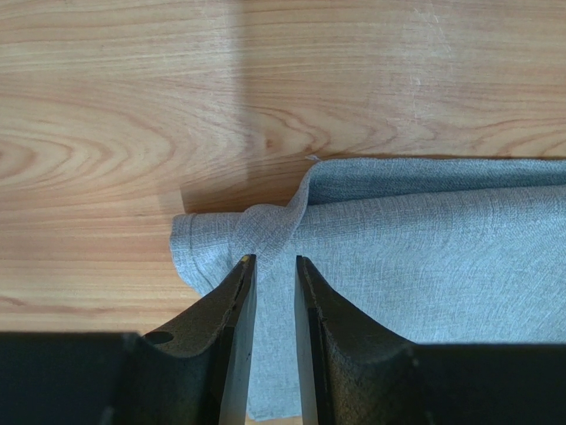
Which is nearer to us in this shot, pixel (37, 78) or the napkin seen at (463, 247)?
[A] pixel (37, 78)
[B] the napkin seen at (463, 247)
A

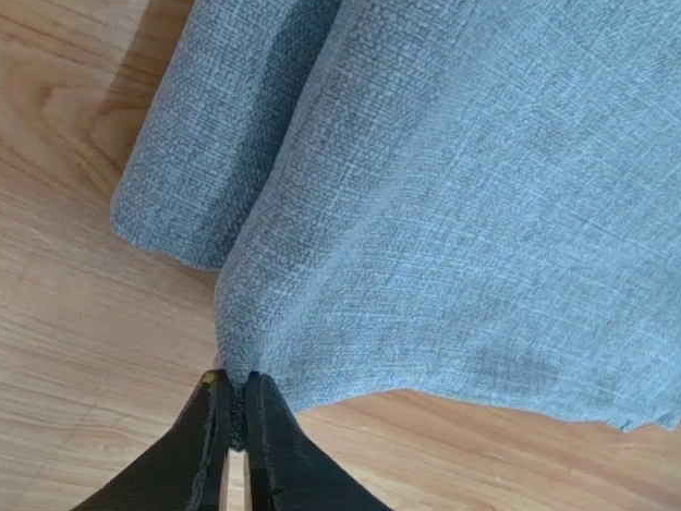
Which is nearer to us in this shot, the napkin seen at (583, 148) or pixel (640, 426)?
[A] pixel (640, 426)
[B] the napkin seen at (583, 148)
B

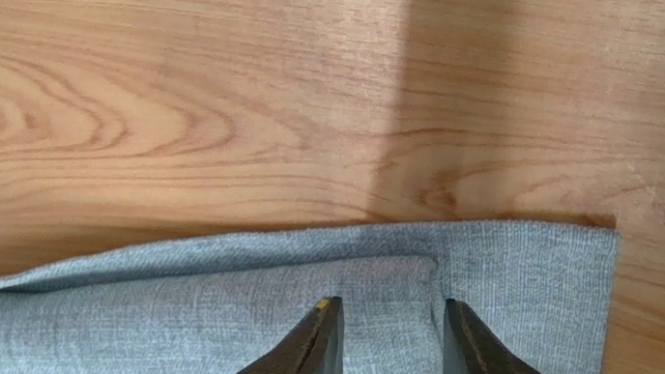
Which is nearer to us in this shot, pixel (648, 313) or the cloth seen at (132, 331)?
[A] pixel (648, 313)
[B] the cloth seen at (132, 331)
A

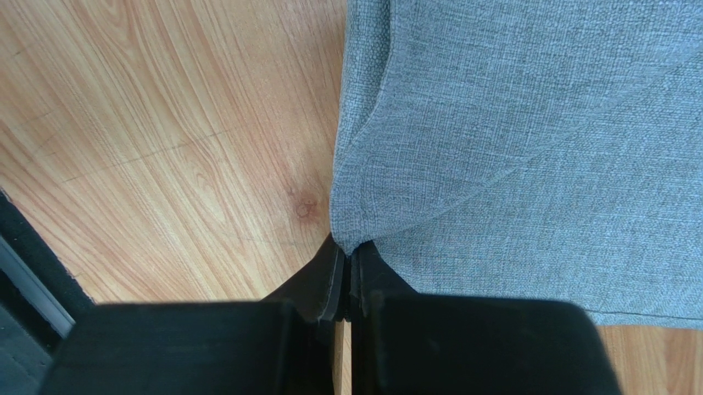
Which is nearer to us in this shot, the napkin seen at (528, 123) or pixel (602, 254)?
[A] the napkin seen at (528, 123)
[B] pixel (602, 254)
A

